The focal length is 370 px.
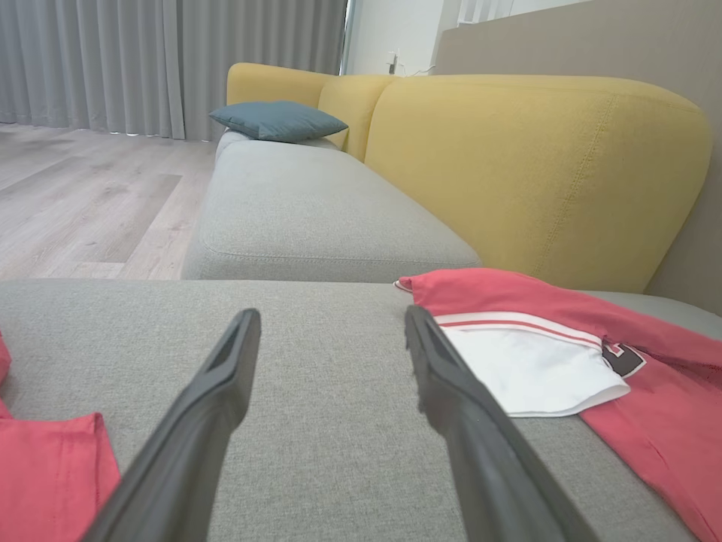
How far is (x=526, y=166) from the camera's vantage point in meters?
0.704

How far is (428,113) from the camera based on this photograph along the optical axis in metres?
1.098

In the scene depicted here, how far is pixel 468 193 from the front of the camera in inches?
34.09

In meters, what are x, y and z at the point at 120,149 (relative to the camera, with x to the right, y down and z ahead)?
(-1.735, -0.884, 2.530)

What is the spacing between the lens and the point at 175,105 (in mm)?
3130

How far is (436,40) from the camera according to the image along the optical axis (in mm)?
1712

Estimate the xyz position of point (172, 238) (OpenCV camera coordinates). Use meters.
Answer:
(-0.710, -0.124, 1.336)

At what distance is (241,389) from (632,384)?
369 millimetres

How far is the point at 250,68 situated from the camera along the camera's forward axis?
8.357ft

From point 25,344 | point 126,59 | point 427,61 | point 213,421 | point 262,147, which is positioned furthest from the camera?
point 126,59

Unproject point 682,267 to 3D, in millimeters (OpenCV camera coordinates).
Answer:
(621, -6, 740)

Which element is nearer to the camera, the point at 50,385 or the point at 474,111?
the point at 50,385

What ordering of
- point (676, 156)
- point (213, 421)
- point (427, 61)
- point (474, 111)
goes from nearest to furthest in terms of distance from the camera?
point (213, 421), point (676, 156), point (474, 111), point (427, 61)

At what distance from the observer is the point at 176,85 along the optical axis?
10.068ft

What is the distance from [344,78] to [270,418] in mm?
2270

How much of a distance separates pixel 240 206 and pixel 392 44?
2004mm

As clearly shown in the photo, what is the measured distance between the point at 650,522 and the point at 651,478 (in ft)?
0.101

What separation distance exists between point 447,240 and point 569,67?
26.54 inches

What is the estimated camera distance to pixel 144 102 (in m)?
3.071

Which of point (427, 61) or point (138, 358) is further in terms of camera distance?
point (427, 61)

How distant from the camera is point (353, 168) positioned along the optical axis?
1241mm

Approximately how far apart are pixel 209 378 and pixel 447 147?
39.26 inches

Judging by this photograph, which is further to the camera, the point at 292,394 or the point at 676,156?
the point at 676,156
